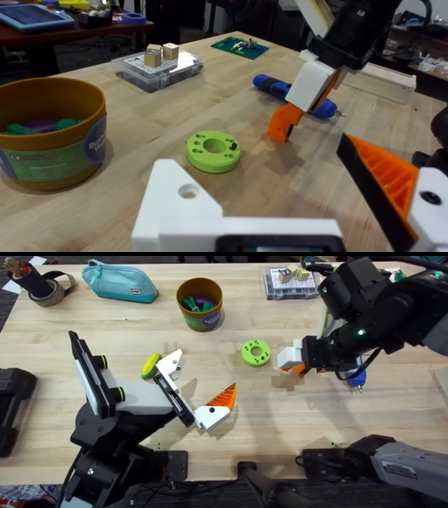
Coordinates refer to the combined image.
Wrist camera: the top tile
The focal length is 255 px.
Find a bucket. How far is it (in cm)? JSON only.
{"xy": [49, 141], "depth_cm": 27.3}
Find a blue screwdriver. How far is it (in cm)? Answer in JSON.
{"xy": [271, 85], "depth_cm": 60.4}
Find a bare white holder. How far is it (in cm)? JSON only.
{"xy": [178, 203], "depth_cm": 10.1}
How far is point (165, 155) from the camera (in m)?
0.408
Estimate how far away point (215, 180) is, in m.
0.378
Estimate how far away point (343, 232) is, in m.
0.333
